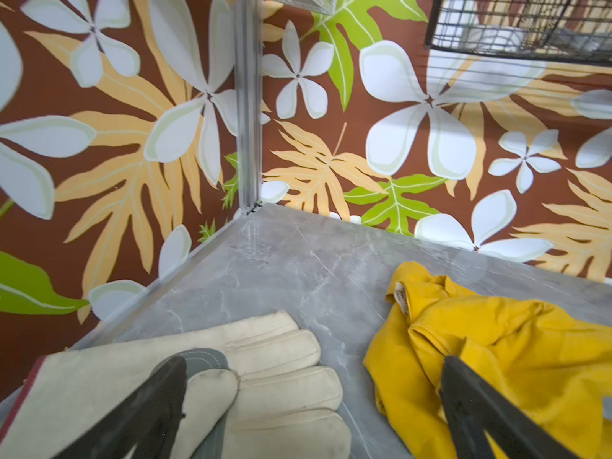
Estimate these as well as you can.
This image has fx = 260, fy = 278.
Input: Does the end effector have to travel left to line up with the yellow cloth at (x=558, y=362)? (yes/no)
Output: no
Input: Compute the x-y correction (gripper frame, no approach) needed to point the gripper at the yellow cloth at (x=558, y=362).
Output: right 0.186 m; down 0.084 m
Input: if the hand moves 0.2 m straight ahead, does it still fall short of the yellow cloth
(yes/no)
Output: no
